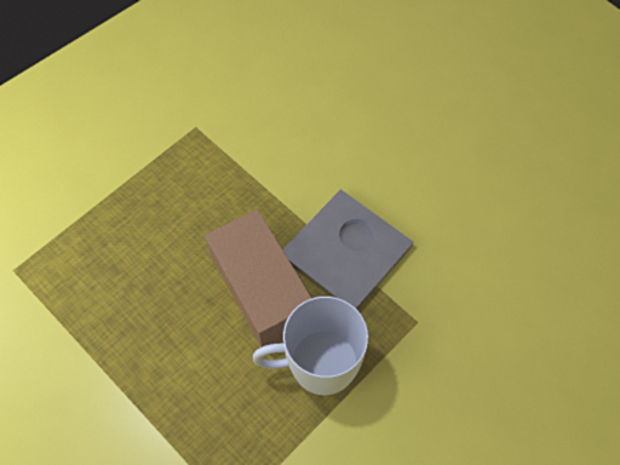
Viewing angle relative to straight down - 27 degrees
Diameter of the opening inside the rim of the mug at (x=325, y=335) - 9.4 centimeters
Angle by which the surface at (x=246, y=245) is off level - 0 degrees
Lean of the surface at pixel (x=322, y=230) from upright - 90 degrees
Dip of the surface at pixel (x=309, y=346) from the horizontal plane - 0 degrees
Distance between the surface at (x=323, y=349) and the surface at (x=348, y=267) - 11.6 centimeters
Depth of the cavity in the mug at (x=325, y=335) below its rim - 10.3 centimeters
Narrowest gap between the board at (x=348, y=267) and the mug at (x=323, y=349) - 3.2 centimeters
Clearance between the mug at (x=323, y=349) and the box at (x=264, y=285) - 0.8 centimeters
